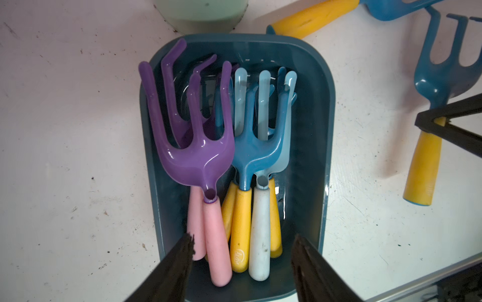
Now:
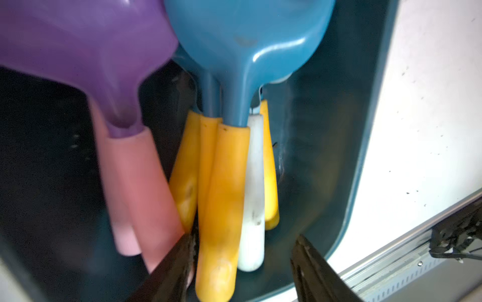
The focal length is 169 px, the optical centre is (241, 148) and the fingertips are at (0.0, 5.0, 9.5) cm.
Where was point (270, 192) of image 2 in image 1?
[275, 233]
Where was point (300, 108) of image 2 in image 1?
[295, 179]
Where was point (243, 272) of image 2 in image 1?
[255, 281]
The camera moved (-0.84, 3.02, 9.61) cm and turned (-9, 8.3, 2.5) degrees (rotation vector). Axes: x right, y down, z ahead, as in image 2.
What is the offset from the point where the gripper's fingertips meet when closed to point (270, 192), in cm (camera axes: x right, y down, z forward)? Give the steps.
Same point in image 1: (275, 233)
Lens distortion: small
Without the rotation = (275, 233) rotated by (9, -8.3, -2.5) degrees = (252, 200)
Parallax in x = 252 − 270 = -18 px
Pixels from centre = 252 − 241 = 11 px
Depth = (focal length × move right − pixels from centre × move ahead) / parallax = (169 × (-0.84) − 11 × 9.61) / (-18) = (-141.96 − 105.71) / (-18) = -247.67 / (-18) = 13.8 cm
Right of the camera ≈ 2.4 cm
Down from the camera ≈ 3.3 cm
From the fingertips = (right, down, depth) − fingertips = (2.4, 3.3, 13.8) − (0.0, 5.0, 9.5) = (2.4, -1.7, 4.3) cm
Between the fingers? no
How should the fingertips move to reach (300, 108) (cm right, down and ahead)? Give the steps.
Same point in image 1: (295, 179)
Lens distortion: small, but non-square pixels can throw off triangulation
Estimated depth ≈ 13.1 cm
Right of the camera ≈ 4.6 cm
Down from the camera ≈ -2.9 cm
From the fingertips = (right, down, depth) − fingertips = (4.6, -2.9, 13.1) − (0.0, 5.0, 9.5) = (4.6, -7.9, 3.6) cm
Between the fingers? no
